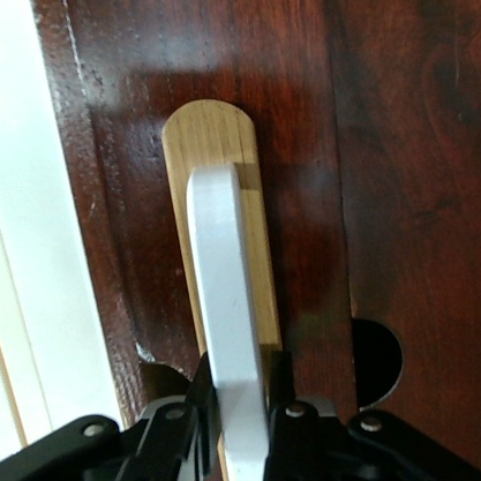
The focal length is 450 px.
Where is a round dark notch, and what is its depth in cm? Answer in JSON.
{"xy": [375, 360], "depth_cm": 18.4}
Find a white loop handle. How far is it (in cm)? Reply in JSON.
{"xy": [232, 308], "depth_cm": 13.0}
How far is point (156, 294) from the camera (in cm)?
17.2
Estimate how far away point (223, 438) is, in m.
0.14
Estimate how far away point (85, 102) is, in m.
0.15
